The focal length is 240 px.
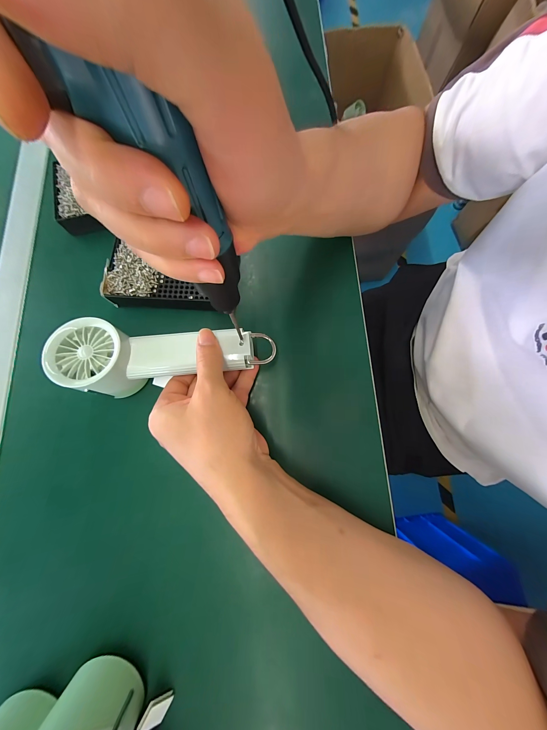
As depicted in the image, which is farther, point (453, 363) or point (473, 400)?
point (453, 363)

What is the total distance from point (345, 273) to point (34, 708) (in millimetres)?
461

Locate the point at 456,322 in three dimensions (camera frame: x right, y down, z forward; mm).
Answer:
(218, -50, 280)

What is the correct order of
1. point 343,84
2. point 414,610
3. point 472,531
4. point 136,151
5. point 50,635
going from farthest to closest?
1. point 343,84
2. point 472,531
3. point 50,635
4. point 414,610
5. point 136,151

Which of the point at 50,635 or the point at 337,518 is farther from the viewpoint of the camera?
the point at 50,635

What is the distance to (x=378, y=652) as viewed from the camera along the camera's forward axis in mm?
142

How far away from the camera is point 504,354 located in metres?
0.239

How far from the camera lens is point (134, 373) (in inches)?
8.57

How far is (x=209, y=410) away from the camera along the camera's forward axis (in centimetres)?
16.3

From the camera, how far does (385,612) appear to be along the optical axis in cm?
14.8

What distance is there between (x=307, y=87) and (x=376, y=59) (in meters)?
0.566

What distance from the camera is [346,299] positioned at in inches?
10.68

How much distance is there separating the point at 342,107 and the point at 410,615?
147.0 cm

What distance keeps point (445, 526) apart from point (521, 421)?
0.861m

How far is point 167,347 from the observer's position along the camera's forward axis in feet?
0.716

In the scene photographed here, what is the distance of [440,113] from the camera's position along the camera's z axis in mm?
206

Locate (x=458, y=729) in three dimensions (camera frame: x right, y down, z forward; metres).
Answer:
(0.111, 0.218, 0.141)

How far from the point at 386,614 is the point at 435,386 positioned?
0.785 ft

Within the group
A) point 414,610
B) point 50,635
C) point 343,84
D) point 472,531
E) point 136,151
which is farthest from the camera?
point 343,84

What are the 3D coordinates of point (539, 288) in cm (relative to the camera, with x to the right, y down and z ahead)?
(22.0, -6.3, 19.4)

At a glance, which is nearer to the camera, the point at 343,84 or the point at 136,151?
the point at 136,151

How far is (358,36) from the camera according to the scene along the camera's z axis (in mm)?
808

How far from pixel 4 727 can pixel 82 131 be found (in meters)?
0.382
